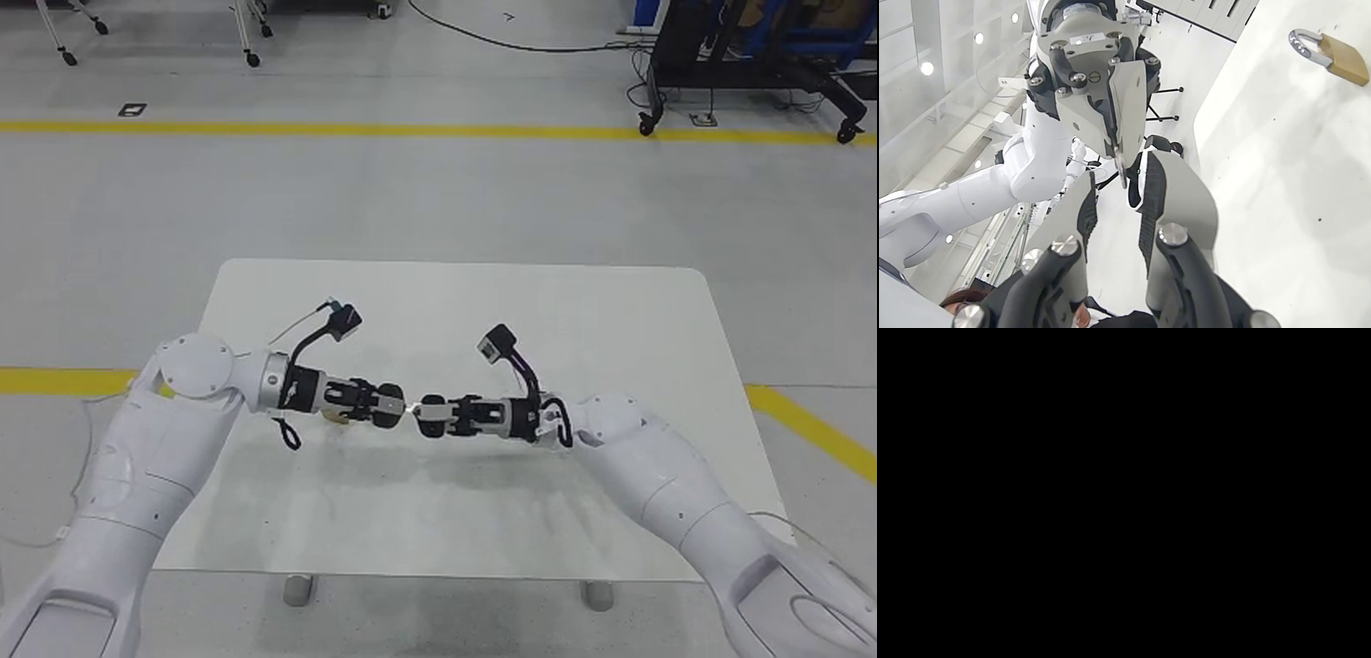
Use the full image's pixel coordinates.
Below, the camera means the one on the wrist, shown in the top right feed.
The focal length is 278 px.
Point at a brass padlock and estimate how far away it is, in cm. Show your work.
Pixel: (1333, 59)
Endpoints: (1289, 33), (1368, 73)
Apparent size = √((1368 - 1289)² + (73 - 33)²) = 89 px
Real size ≈ 6.6 cm
Distance from the camera = focal length × real size / apparent size = 278 × 6.6 / 89 = 20.6 cm
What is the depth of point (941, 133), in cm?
534.4
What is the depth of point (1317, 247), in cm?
20.5
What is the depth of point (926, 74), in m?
4.474
